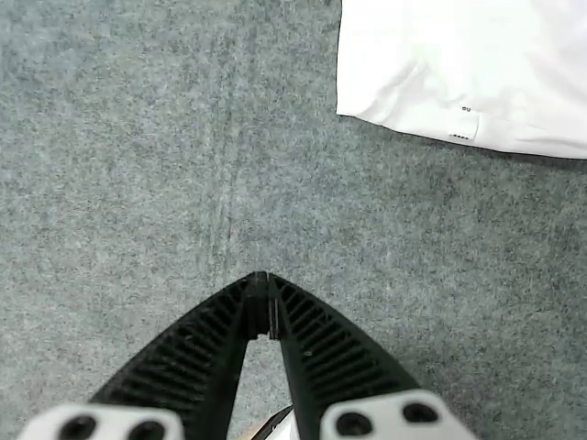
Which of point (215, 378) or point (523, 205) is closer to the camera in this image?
point (215, 378)

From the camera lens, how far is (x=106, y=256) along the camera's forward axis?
248 millimetres

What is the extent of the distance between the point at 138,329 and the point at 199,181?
97 mm

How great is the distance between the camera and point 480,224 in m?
0.23

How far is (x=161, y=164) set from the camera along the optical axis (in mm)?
239

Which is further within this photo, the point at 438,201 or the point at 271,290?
the point at 438,201

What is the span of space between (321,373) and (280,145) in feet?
0.53

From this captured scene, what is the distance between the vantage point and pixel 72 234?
9.78 inches

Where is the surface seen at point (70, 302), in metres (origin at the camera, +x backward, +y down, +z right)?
(-0.253, 0.052, -0.128)

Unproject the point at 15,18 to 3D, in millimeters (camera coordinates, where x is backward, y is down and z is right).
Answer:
(-236, -112, -152)

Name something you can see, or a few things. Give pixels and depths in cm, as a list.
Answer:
- white shirt (477, 64): 21.9 cm

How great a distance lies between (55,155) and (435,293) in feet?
0.76

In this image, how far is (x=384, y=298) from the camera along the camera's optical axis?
238mm

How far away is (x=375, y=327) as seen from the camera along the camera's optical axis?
240mm

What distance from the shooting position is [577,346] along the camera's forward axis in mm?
232

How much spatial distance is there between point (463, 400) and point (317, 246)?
0.12 meters

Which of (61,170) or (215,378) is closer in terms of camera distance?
(215,378)

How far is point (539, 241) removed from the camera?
8.96 inches
